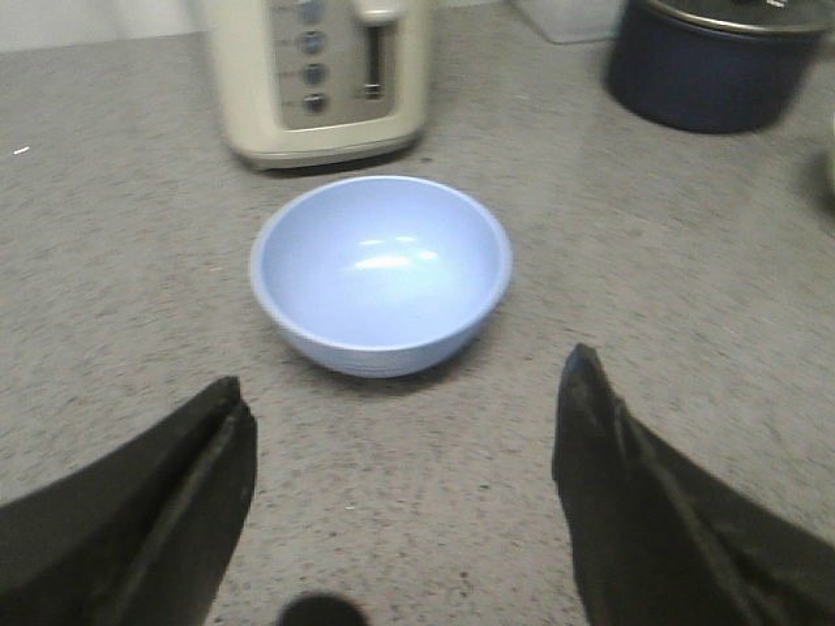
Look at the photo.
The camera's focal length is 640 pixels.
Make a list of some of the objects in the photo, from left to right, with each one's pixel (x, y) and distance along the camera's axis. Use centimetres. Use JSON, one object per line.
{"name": "cream toaster", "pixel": [299, 82], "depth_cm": 42.0}
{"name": "light blue bowl", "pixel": [367, 275], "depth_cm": 39.3}
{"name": "dark blue pot", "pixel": [668, 71], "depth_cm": 50.5}

